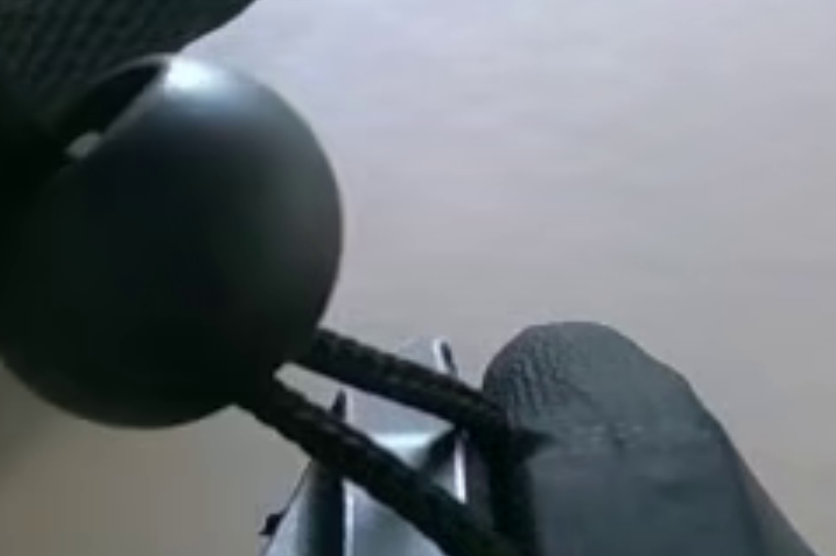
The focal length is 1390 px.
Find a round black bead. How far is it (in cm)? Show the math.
Pixel: (162, 271)
Edge pixels: (9, 363), (310, 134)
Apparent size = sqrt((310 - 9)^2 + (363 - 134)^2) = 378 px
True size ≈ 2.0 cm
Depth = focal length * true size / apparent size = 1390 * 2.0 / 378 = 7.4 cm
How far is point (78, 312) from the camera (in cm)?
6.9
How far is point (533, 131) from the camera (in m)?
0.208
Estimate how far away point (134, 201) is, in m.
0.069
